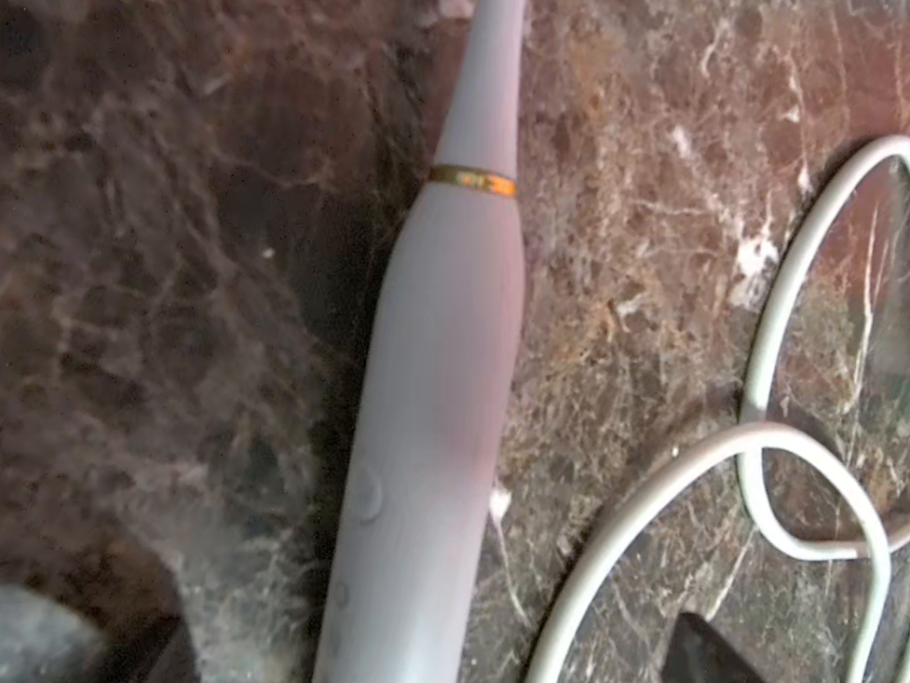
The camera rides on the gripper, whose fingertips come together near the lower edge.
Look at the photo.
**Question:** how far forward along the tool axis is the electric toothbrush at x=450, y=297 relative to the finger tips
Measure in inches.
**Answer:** 0.7 inches

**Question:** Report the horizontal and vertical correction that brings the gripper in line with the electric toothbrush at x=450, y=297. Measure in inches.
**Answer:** right 0.1 inches, up 1.8 inches

